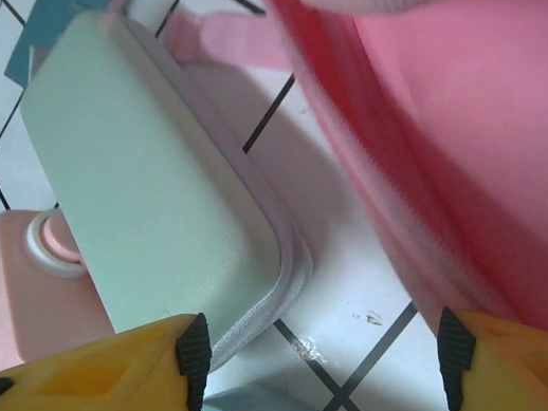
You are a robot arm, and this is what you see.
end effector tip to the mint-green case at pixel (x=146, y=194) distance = 9.0 centimeters
